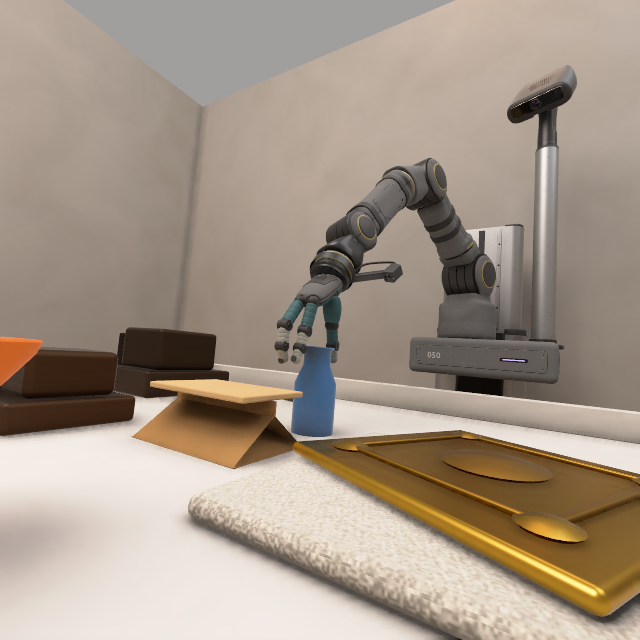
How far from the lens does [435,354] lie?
2.667 ft

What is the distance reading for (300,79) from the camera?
1761 mm

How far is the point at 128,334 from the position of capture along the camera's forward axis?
27.83 inches

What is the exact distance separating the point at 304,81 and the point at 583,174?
1.275m

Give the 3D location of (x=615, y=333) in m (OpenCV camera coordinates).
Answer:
(0.824, 0.038, 1.031)

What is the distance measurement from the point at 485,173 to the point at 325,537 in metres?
1.371

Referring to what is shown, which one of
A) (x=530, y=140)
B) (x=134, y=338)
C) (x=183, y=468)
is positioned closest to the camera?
(x=183, y=468)

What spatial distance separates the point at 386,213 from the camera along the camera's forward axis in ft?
2.020

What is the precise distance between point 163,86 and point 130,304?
1.148 meters

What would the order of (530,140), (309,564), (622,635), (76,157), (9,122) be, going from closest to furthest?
(622,635), (309,564), (530,140), (9,122), (76,157)

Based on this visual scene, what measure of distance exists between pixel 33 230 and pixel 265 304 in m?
0.950

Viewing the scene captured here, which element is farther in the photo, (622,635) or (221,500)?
(221,500)

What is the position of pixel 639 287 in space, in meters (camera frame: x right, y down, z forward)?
(0.878, -0.089, 1.015)

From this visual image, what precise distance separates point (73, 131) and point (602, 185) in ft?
6.470

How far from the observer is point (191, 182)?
81.74 inches

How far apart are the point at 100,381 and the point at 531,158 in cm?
135.0

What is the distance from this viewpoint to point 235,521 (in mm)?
186

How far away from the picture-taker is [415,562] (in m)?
0.153

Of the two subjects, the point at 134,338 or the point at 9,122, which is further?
the point at 9,122

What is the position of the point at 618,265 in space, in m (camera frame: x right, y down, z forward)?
(0.844, -0.154, 1.045)

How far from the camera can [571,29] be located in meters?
1.178

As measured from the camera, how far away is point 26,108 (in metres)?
1.421

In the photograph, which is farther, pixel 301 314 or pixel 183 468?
pixel 301 314
